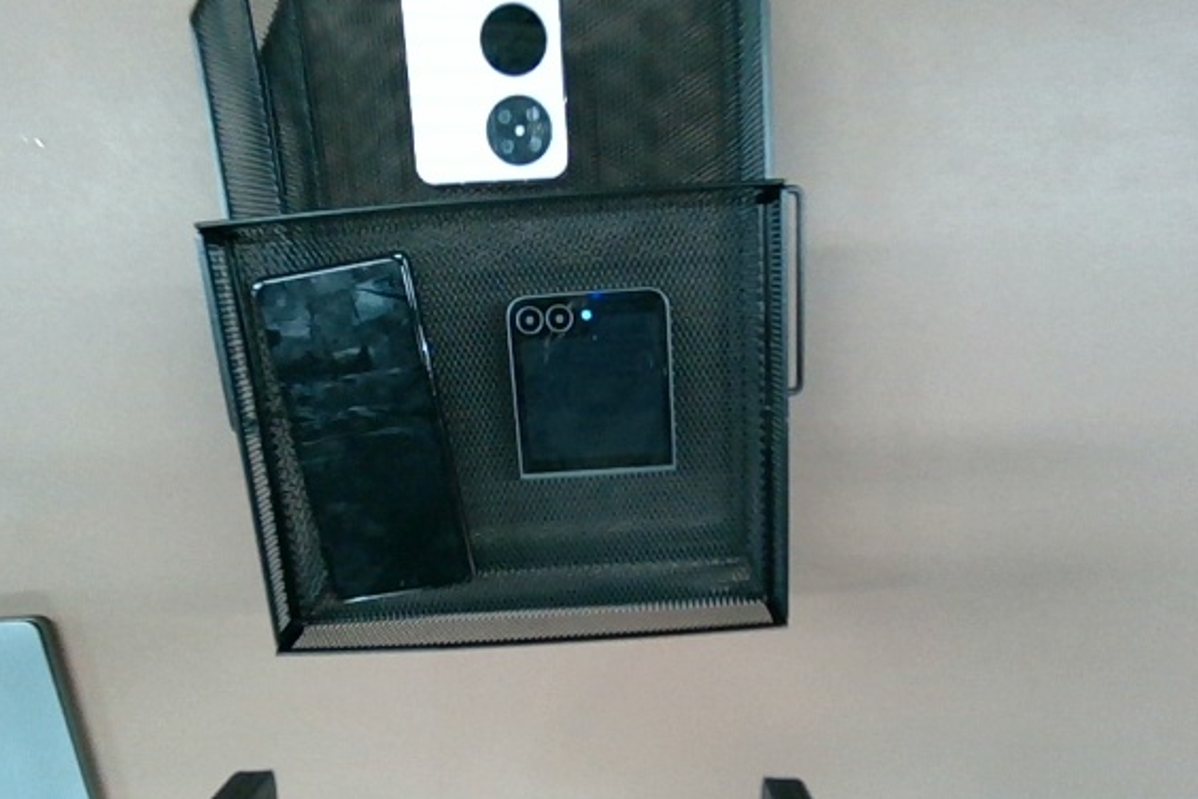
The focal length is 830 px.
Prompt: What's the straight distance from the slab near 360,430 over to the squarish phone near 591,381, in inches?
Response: ~4.3 inches

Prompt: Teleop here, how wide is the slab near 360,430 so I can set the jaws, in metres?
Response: 0.070 metres, roughly.

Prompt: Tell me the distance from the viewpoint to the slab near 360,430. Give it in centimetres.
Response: It's 38.2 centimetres away.

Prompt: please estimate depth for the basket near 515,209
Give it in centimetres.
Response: Approximately 35.6 centimetres.

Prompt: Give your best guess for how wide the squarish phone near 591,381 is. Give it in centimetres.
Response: I'd put it at 7.0 centimetres.

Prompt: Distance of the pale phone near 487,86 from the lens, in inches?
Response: I'd say 15.4 inches.

